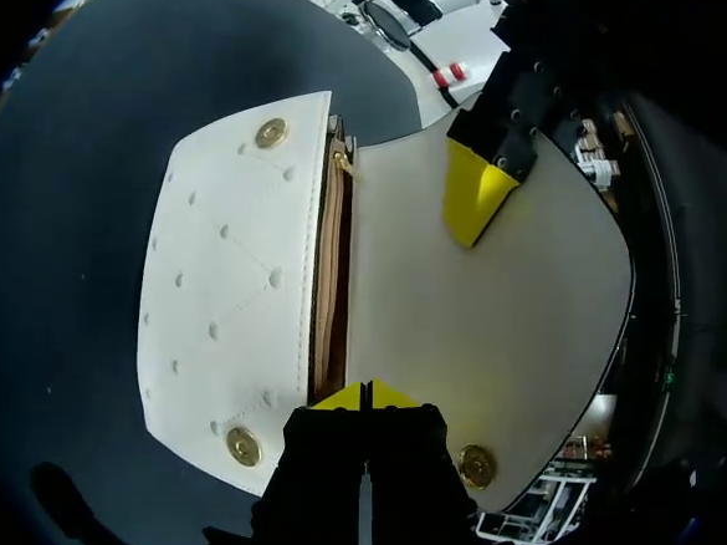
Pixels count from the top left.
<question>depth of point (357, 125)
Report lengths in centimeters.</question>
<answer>Its depth is about 35.5 cm.</answer>
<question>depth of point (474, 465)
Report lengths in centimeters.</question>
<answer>Its depth is about 7.9 cm.</answer>
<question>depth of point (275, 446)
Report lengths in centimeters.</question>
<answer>Its depth is about 8.7 cm.</answer>
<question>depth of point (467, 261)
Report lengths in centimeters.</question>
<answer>Its depth is about 10.4 cm.</answer>
